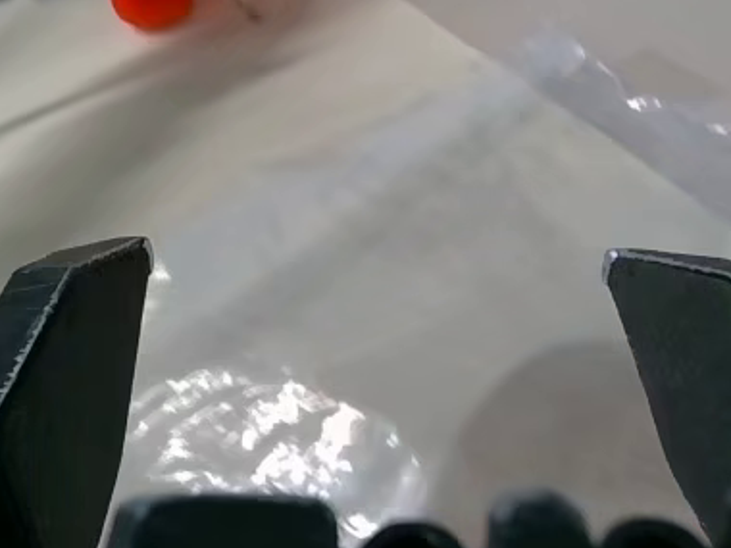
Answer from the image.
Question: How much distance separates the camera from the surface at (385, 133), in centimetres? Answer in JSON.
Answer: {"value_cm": 31.8}

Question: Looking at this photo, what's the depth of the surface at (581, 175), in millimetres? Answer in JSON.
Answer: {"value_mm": 285}

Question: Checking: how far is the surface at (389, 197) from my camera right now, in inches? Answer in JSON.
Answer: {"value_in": 11.4}

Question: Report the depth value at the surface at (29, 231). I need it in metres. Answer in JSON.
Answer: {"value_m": 0.304}

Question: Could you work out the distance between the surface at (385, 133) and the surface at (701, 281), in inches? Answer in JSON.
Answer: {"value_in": 9.6}

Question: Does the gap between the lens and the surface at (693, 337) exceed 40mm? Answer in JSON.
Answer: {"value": true}

